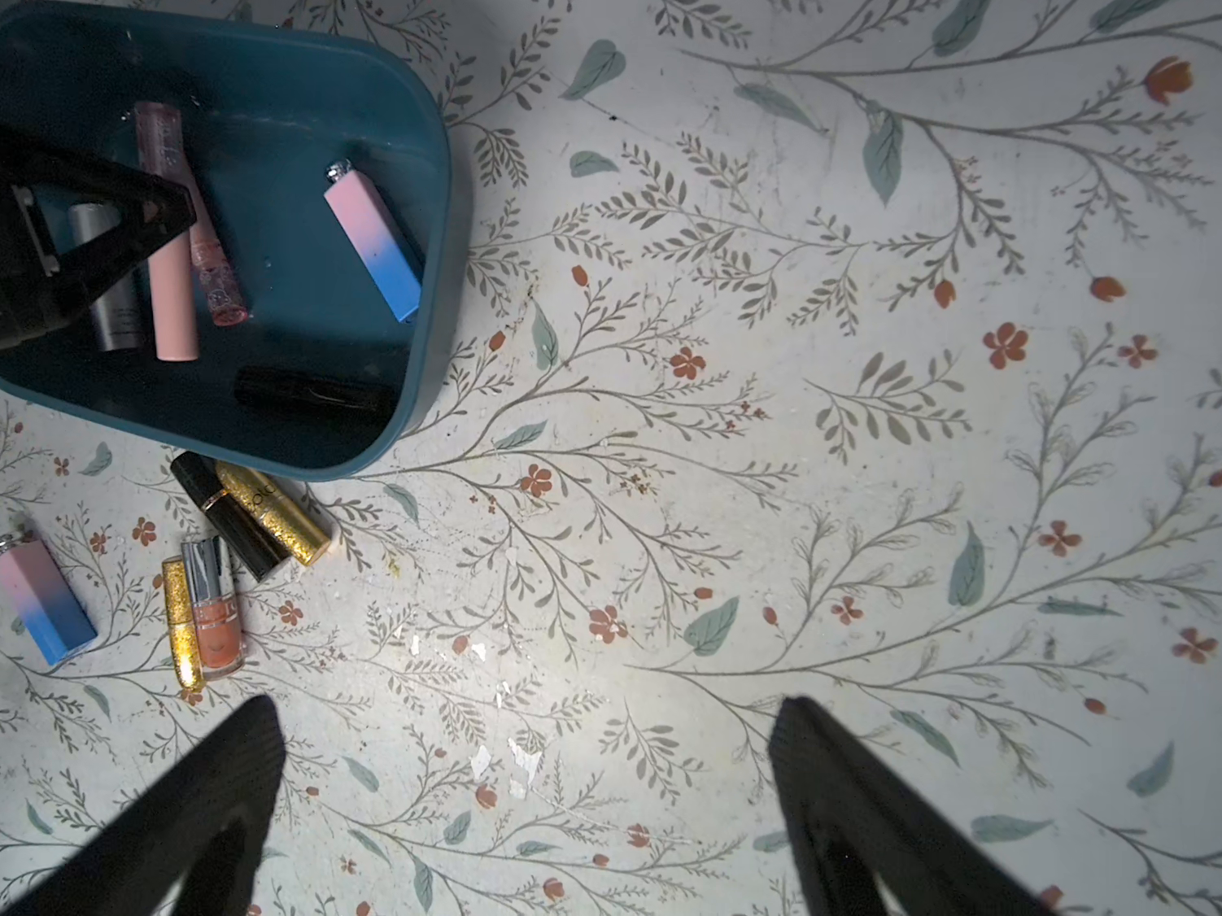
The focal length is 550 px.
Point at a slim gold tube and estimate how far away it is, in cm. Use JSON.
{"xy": [176, 588], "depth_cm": 30.9}
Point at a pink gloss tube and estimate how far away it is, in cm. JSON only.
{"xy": [161, 148], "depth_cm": 27.8}
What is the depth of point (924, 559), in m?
0.243
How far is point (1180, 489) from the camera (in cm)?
22.1
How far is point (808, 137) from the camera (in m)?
0.239
